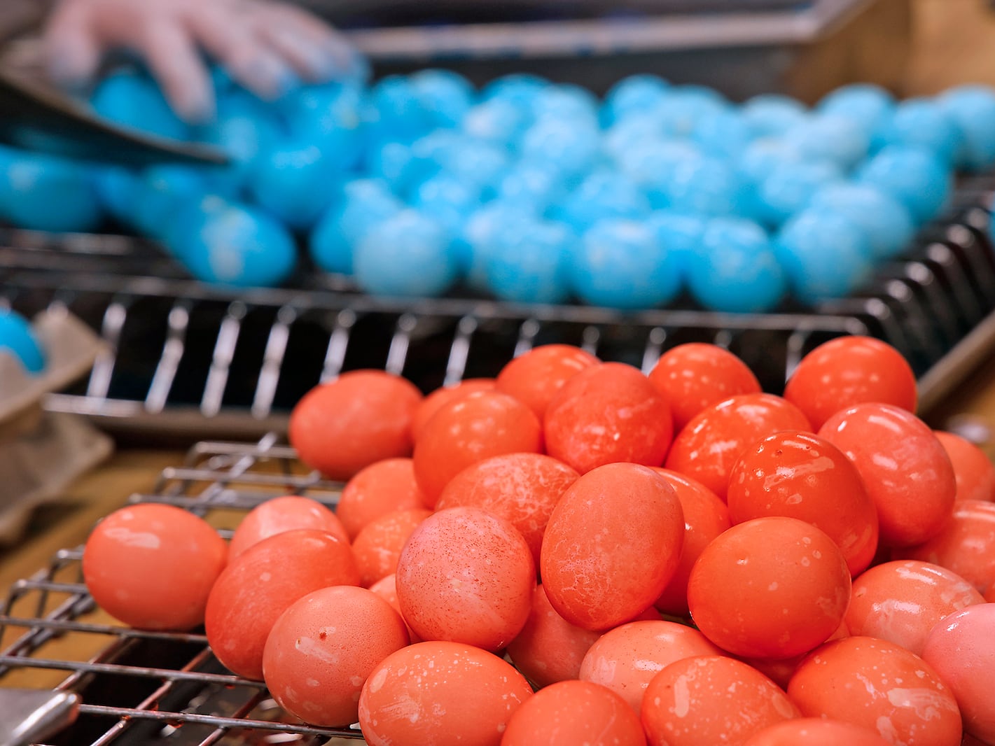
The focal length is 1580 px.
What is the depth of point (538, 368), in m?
0.60
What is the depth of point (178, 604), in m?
0.55
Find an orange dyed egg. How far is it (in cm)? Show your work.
Pixel: (770, 588)
Opposite edges: (689, 602), (849, 574)
Span in pixels = √((849 - 689)² + (602 - 574)²) = 162 px
True span ≈ 4.9 cm
Distance from the camera = focal length · true span / span in pixels = 1580 · 4.9 / 162 = 47.8 cm
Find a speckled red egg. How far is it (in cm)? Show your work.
Pixel: (711, 702)
Opposite edges: (642, 706), (789, 699)
Span in pixels = √((789 - 642)² + (706 - 699)²) = 147 px
True span ≈ 4.3 cm
Distance from the camera = focal length · true span / span in pixels = 1580 · 4.3 / 147 = 46.2 cm
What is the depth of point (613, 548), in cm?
49.0
